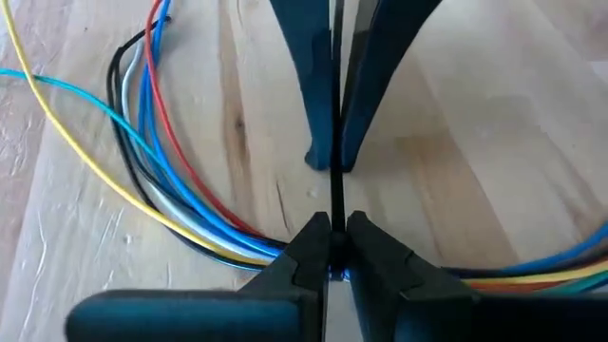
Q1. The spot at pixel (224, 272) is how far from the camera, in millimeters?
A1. Estimated at 132 millimeters.

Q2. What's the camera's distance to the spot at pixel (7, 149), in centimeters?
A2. Maybe 15.9 centimeters.

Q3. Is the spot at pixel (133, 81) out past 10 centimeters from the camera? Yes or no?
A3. yes

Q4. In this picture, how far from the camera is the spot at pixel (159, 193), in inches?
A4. It's roughly 5.9 inches from the lens.

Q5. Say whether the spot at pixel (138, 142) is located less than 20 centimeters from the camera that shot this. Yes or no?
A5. yes

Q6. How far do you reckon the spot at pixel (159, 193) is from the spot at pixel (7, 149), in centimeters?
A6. They're about 8.8 centimeters apart.

